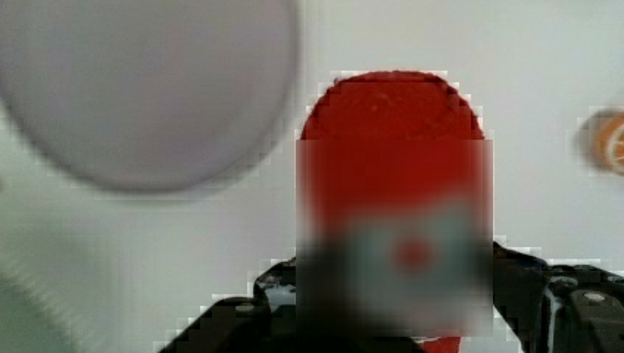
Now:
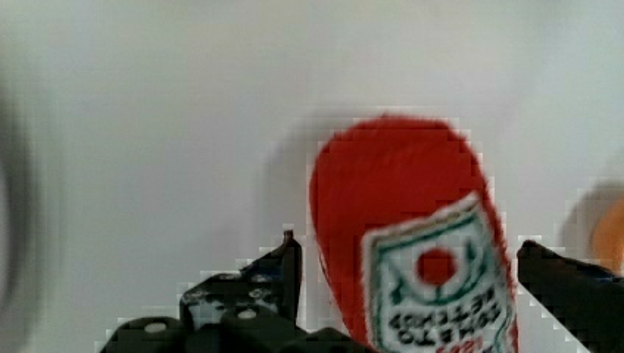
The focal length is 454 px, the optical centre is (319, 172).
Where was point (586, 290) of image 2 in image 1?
on the gripper
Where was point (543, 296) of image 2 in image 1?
on the gripper
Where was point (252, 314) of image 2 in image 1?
on the gripper
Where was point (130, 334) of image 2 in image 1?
on the gripper
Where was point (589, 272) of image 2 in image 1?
on the gripper
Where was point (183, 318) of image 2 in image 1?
on the gripper
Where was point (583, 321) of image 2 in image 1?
on the gripper
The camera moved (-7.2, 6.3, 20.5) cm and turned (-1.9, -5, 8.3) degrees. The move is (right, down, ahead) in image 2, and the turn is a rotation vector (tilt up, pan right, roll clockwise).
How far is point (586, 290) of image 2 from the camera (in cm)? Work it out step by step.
Same point in image 1: it moves with the camera, so can't triangulate
Estimated depth ≈ 12.7 cm
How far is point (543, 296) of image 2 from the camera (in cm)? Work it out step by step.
Same point in image 1: it moves with the camera, so can't triangulate
Estimated depth ≈ 15.0 cm
